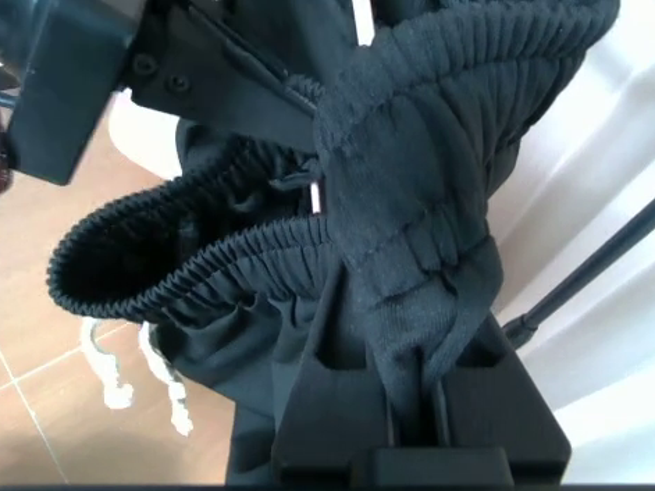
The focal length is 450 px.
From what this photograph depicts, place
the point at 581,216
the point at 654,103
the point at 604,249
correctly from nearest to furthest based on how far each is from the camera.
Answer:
1. the point at 604,249
2. the point at 654,103
3. the point at 581,216

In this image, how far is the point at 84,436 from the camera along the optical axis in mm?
1079

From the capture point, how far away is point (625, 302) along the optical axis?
72.8 centimetres

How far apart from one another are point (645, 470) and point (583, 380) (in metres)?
0.181

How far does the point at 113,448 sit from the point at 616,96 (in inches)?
48.85

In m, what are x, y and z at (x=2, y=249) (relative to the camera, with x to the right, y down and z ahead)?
(-0.904, 0.012, 1.301)

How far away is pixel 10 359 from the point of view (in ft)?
3.733

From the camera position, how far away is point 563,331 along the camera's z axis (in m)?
0.867

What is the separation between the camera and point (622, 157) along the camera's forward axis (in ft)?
2.009

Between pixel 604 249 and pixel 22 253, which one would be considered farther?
pixel 22 253

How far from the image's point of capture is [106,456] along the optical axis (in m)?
1.064

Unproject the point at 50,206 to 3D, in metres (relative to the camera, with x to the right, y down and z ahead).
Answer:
(-0.844, -0.119, 1.423)

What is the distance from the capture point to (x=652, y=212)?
37.1 cm

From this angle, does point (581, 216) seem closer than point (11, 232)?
Yes

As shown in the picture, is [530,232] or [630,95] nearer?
[630,95]

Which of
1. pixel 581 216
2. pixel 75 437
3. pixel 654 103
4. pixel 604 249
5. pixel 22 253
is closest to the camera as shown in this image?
pixel 604 249

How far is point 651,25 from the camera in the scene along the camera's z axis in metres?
0.537

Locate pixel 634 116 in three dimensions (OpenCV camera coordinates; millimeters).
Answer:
(430, -181, 593)

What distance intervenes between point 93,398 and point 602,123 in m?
1.231

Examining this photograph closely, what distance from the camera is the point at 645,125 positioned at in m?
0.577

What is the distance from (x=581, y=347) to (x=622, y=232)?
51.3 centimetres

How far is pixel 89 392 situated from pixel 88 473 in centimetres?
19.6

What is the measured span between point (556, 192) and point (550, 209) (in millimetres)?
31
